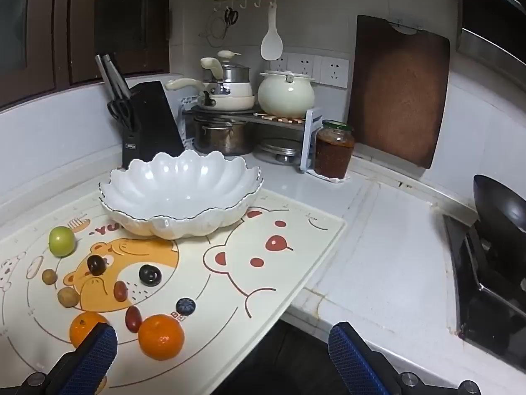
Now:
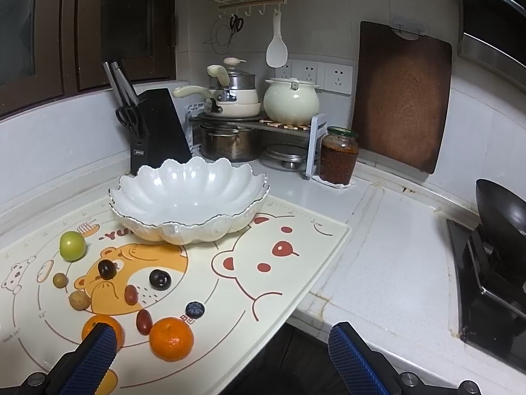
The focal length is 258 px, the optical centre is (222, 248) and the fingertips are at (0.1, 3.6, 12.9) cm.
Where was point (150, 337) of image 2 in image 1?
[139, 335]
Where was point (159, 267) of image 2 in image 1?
[149, 262]
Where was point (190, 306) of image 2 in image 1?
[180, 302]
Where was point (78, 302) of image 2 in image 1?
[67, 298]
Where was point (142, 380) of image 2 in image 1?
[131, 380]
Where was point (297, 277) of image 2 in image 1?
[291, 272]
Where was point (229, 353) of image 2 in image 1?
[220, 351]
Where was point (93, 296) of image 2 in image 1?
[82, 293]
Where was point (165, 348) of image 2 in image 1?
[154, 347]
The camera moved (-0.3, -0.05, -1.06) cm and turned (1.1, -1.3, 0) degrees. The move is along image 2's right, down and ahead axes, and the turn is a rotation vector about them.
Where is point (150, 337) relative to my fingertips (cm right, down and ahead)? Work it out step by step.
In image 1: (139, 335)
Lens distortion: small
Without the rotation = (139, 335) rotated by (-1.1, 1.3, 0) degrees = (145, 340)
Shift in x = 145 − 150 = -5 px, too small to triangulate
Depth by eye ≈ 24.4 cm
Right of the camera ≈ -7.3 cm
Down from the camera ≈ 8.9 cm
Offset = (right, down, depth) − fingertips = (-7.3, 8.9, 24.4) − (0.1, 3.6, 12.9) = (-7.4, 5.3, 11.5) cm
Between the fingers? no
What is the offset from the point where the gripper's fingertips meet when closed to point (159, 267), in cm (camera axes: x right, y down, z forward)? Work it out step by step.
In image 1: (149, 262)
Lens distortion: small
Without the rotation = (149, 262) rotated by (-1.1, 1.3, 0) degrees = (155, 267)
Shift in x = 155 − 159 = -4 px, too small to triangulate
Depth by eye ≈ 36.8 cm
Right of the camera ≈ -9.2 cm
Down from the camera ≈ 2.8 cm
Offset = (right, down, depth) − fingertips = (-9.2, 2.8, 36.8) − (0.1, 3.6, 12.9) = (-9.3, -0.8, 23.9) cm
Between the fingers? no
